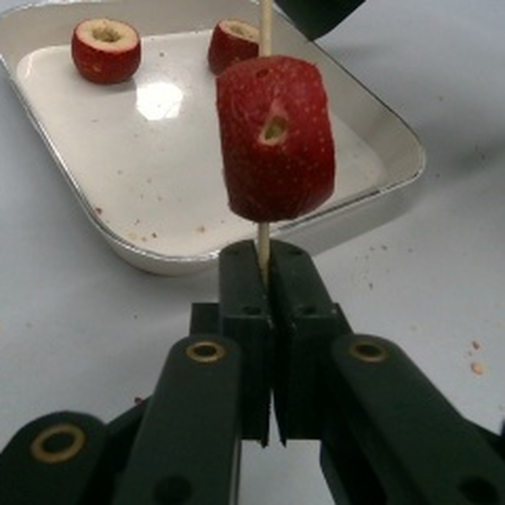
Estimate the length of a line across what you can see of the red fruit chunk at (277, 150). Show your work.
Actual size ≈ 2.7 cm
Opposite edges: (268, 58), (284, 217)
Size in the image = √((284 − 268)² + (217 − 58)²) = 160 px
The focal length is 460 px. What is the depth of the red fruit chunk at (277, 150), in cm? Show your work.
Depth = focal length × actual size / size in the image = 460 × 2.7 / 160 = 7.8 cm
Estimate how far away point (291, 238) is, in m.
0.173
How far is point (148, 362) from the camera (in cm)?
13.2
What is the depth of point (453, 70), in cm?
29.9
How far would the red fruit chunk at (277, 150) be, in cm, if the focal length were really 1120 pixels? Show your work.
Depth = focal length × actual size / size in the image = 1120 × 2.7 / 160 = 18.9 cm
